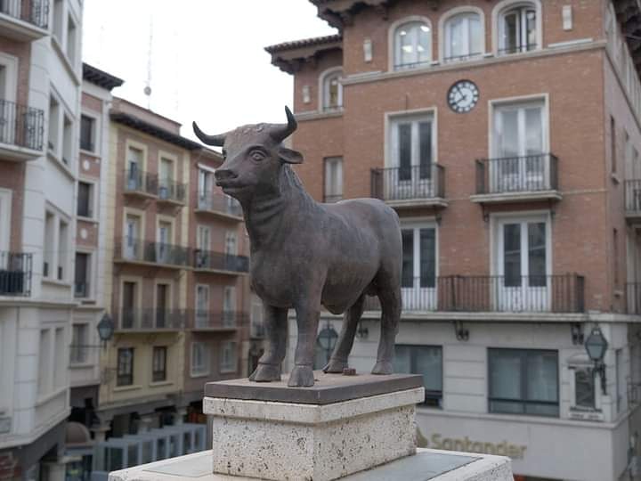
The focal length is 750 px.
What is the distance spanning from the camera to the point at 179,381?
35031mm

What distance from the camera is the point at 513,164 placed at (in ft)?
64.2

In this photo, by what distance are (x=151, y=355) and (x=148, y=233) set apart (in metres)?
5.43

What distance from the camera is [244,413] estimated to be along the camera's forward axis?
192 inches

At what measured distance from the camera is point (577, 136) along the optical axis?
1884 cm

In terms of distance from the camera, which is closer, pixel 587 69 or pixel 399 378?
pixel 399 378

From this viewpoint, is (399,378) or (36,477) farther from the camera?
(36,477)

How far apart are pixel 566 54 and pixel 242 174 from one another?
53.6 ft

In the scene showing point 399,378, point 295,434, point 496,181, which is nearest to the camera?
point 295,434

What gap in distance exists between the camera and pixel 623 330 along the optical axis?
20094 mm

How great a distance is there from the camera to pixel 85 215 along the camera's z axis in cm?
3025

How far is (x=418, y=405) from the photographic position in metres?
20.1

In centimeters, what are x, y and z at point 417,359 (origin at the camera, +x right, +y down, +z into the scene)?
(264, 324, 2059)

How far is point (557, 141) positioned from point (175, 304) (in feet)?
70.6

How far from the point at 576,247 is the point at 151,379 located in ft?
68.9

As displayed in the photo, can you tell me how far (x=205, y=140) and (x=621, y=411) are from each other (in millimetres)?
17485

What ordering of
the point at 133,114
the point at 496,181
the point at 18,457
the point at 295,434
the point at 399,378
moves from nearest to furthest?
the point at 295,434 < the point at 399,378 < the point at 18,457 < the point at 496,181 < the point at 133,114

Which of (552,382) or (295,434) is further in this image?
(552,382)

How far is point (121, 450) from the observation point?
77.0 ft

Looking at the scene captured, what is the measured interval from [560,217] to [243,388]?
15478 mm

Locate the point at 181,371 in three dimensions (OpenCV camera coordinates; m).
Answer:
(-6.50, 6.12, 35.19)

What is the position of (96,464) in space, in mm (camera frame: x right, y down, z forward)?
(-7346, 7346, 24750)

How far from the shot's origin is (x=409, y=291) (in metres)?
20.8
